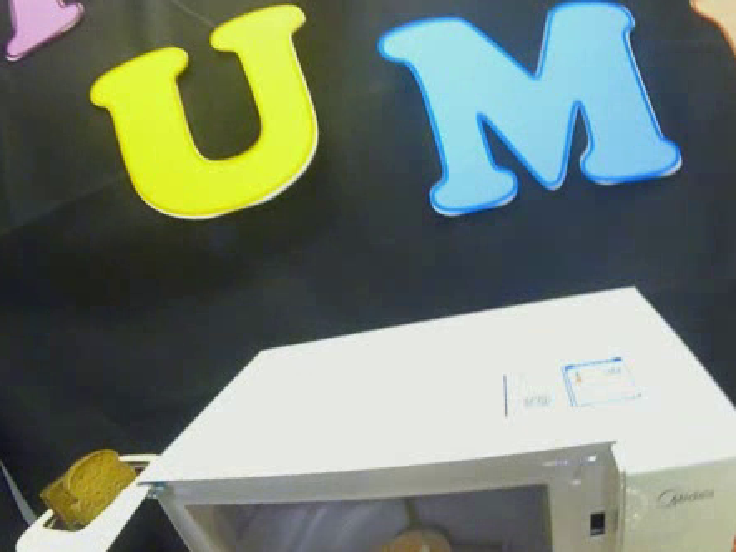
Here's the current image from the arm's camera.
Q1. How much more remote from the camera is pixel (115, 245) than pixel (662, 130)?
1. 9.1 inches
2. 13.1 inches
3. 4.5 inches
4. 6.4 inches
A1. 3.

Q2. How far into the scene is pixel (613, 29), counting from the camera?
1. 35.7 inches
2. 23.0 inches
A2. 2.

Q3. Quick one: depth of pixel (258, 4)?
1. 6.7 inches
2. 25.3 inches
3. 13.0 inches
A3. 2.

Q4. Find the real distance, not the image one, between pixel (258, 4) and pixel (662, 130).
1. 14.5 inches
2. 9.6 inches
3. 21.9 inches
A4. 3.

Q5. Could you work out the distance between pixel (115, 245) and pixel (613, 29)?
1. 30.0 inches
2. 16.1 inches
A5. 1.

